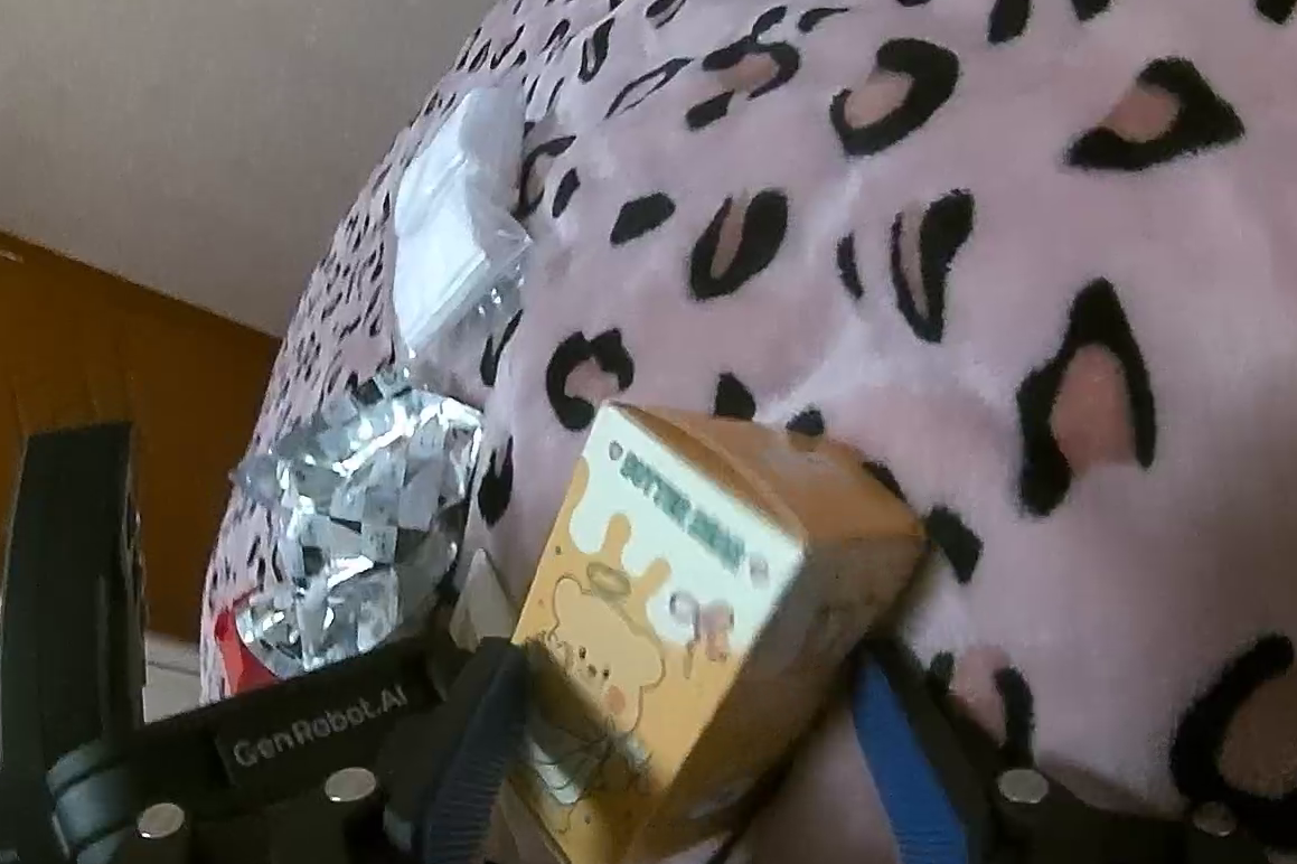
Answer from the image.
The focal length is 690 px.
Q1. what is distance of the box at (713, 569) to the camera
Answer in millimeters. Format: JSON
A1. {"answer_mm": 92}

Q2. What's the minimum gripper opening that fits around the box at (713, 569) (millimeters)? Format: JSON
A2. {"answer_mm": 53}

